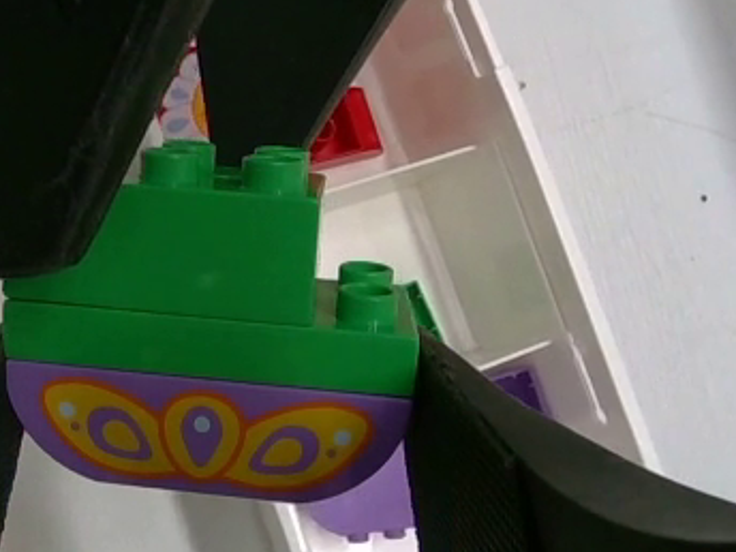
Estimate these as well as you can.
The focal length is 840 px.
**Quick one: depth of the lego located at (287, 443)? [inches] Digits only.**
5.0

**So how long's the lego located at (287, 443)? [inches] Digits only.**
2.3

